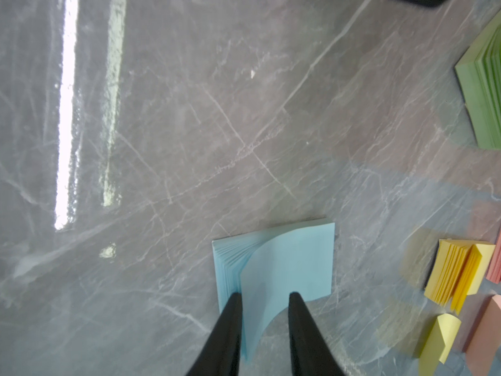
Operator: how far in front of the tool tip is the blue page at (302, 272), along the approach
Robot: Roughly 34 mm.
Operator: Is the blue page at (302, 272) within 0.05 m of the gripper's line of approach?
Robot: Yes.
